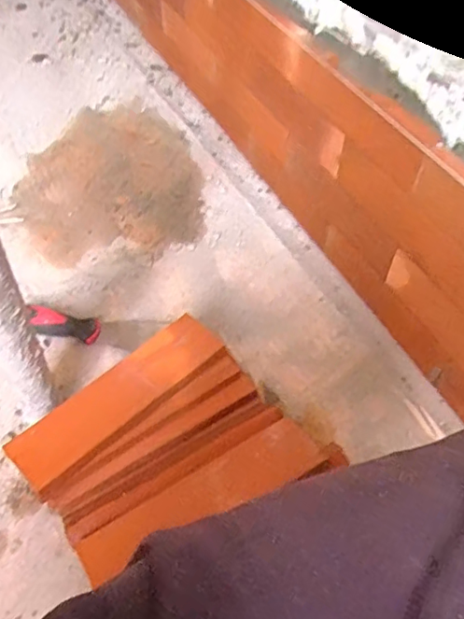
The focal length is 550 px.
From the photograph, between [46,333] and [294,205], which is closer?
[46,333]

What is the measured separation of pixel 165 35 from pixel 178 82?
87 millimetres

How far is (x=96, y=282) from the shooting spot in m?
0.71

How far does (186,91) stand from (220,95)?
10.7cm

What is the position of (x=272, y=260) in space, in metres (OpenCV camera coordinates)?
(0.054, -0.067, 0.742)

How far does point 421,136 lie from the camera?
50.8 centimetres

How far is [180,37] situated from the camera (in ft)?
3.23

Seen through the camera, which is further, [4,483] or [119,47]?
[119,47]

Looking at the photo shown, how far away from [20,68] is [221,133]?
46.8cm

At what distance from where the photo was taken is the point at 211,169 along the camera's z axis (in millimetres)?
860

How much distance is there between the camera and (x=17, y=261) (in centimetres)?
74.8

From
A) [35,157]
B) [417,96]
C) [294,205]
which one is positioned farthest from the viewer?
[35,157]

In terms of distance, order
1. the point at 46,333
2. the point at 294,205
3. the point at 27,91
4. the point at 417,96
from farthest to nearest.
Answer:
1. the point at 27,91
2. the point at 294,205
3. the point at 46,333
4. the point at 417,96

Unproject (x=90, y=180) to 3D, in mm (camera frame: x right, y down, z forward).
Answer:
(-220, -199, 838)

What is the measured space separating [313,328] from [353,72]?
0.28 meters

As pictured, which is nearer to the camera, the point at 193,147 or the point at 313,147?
the point at 313,147

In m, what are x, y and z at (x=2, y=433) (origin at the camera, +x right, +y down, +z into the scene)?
(-0.251, 0.136, 0.586)

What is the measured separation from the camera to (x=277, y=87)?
2.358ft

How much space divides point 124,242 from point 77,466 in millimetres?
350

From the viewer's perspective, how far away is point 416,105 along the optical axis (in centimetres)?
53.4

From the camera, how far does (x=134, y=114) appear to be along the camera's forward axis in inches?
37.54

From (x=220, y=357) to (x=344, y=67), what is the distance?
33.0 centimetres

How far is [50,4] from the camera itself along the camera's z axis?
4.077 ft
